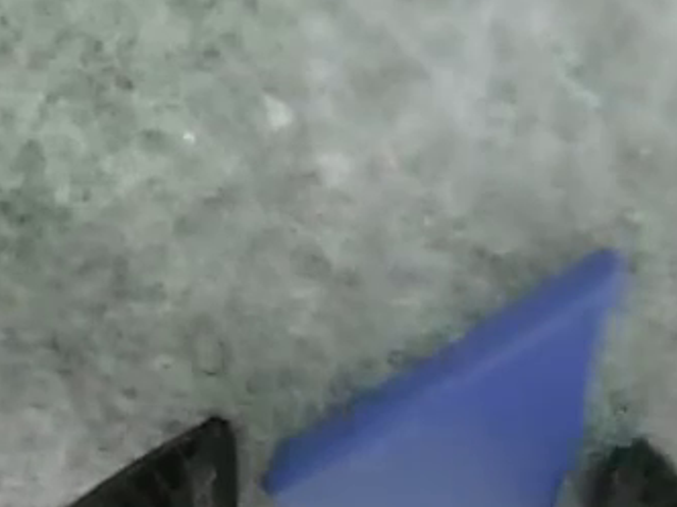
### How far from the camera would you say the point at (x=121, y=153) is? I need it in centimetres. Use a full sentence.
In camera coordinates, the point at (x=121, y=153) has a depth of 10.4 centimetres.

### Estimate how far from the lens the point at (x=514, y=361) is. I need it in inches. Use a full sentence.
The point at (x=514, y=361) lies at roughly 4.2 inches from the camera.

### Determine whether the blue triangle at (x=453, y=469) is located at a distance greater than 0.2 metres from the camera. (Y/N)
N

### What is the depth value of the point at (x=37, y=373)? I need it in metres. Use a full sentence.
The range from the camera to the point at (x=37, y=373) is 0.114 metres.

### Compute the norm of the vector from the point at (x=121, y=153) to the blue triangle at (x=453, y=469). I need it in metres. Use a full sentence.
The distance separating the point at (x=121, y=153) and the blue triangle at (x=453, y=469) is roughly 0.055 metres.

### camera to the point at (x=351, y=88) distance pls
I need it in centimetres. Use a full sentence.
Seen from the camera, the point at (x=351, y=88) lies at a depth of 10.1 centimetres.

